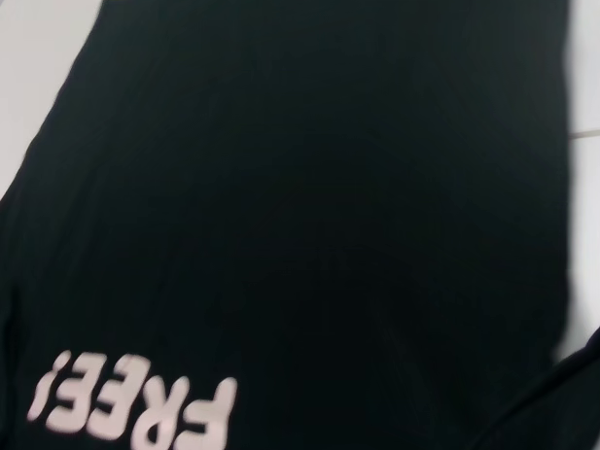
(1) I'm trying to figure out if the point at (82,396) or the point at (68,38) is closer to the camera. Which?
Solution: The point at (82,396), I think.
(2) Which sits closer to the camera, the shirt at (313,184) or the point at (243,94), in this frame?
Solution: The shirt at (313,184) is closest.
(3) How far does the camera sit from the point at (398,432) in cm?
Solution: 29.5 centimetres.
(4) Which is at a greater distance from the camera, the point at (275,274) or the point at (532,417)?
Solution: It would be the point at (275,274).
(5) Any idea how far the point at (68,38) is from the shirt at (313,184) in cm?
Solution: approx 48.8 centimetres
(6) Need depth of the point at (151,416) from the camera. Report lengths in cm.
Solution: Depth: 37.4 centimetres.
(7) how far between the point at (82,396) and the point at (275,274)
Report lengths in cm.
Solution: Close to 16.0 centimetres.
